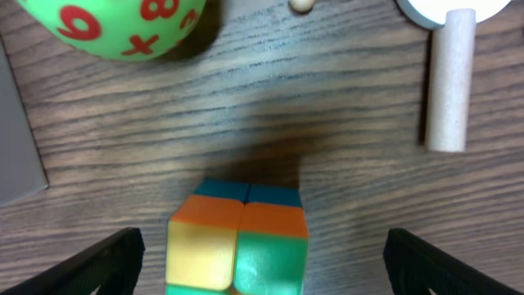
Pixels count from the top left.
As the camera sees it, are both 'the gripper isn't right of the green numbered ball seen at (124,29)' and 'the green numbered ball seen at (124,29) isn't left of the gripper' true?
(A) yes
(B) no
(B) no
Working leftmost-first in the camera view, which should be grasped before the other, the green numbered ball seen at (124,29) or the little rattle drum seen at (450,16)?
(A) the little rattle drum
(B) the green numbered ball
(B) the green numbered ball
